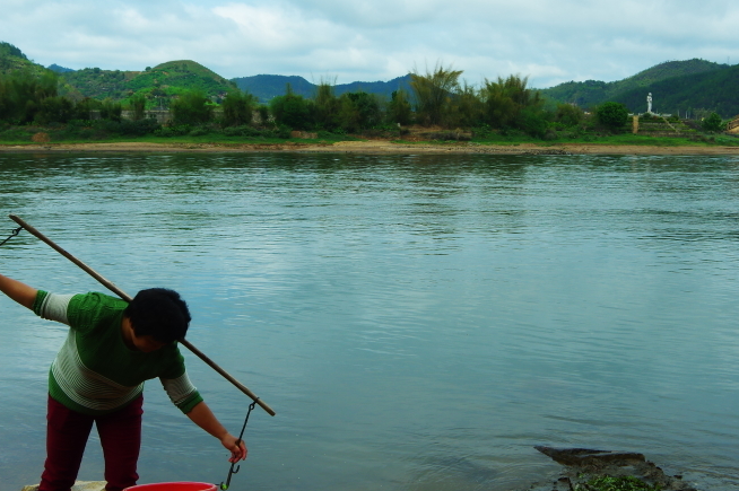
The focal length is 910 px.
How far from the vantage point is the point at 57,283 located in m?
14.2

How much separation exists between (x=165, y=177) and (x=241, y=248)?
964 inches

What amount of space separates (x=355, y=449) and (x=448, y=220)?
18.1m

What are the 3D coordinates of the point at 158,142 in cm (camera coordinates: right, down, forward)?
(-1700, -830, 7367)

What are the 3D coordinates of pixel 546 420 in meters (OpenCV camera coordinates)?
(1.60, 1.58, 8.17)

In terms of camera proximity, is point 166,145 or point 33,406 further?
point 166,145

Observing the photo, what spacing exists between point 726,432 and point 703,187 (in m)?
35.2

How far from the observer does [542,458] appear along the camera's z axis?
723cm

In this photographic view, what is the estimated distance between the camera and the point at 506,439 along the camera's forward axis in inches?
302

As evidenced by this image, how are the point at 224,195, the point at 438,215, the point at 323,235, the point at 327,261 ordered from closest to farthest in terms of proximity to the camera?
the point at 327,261, the point at 323,235, the point at 438,215, the point at 224,195

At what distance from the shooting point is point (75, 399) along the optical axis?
4442 millimetres

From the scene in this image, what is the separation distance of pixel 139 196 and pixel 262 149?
4179 cm

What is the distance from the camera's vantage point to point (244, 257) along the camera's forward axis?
17.4m

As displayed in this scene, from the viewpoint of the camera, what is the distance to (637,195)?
35.3 m

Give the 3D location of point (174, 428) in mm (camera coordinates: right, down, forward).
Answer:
(-1658, 1558, 7758)

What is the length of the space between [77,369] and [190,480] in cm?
267

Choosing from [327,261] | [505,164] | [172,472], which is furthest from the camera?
[505,164]

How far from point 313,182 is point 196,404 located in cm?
3612

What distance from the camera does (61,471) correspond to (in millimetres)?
4623

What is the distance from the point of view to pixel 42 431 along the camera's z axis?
7.67 metres

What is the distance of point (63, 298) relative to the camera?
4.28m

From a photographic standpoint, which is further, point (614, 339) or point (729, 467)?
point (614, 339)

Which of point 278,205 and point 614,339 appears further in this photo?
point 278,205
